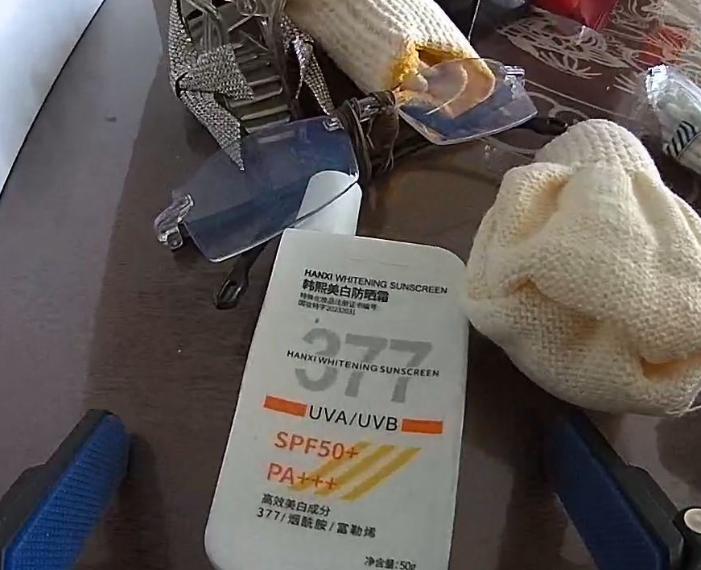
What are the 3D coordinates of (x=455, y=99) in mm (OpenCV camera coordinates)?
(34, -59, 147)

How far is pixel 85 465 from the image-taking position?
0.09m

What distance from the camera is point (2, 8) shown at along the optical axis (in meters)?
0.14

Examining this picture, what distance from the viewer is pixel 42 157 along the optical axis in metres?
0.17

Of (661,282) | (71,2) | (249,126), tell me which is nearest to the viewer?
(661,282)

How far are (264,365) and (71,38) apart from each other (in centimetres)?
21.3

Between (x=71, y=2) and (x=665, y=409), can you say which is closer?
(x=665, y=409)

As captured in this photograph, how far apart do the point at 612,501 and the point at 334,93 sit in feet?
0.50

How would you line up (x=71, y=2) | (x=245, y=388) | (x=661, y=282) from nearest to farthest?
(x=661, y=282) → (x=245, y=388) → (x=71, y=2)

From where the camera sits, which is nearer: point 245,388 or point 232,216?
point 245,388

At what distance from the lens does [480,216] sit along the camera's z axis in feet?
0.50

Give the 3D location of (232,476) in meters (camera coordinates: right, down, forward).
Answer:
(-0.023, 0.039, 0.093)

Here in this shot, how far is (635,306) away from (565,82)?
0.15 metres

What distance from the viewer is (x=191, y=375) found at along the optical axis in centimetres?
12.2

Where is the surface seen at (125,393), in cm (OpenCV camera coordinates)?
(-5.9, 2.9, 11.9)

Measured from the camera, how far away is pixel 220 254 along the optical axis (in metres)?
0.13

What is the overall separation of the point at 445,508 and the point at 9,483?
11.1cm

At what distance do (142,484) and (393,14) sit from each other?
0.16 m

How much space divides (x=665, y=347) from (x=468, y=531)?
6.0 centimetres

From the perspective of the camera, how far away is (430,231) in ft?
0.48

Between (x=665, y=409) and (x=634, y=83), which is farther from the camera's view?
(x=634, y=83)

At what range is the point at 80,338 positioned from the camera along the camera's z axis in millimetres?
126

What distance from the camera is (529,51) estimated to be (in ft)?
0.67
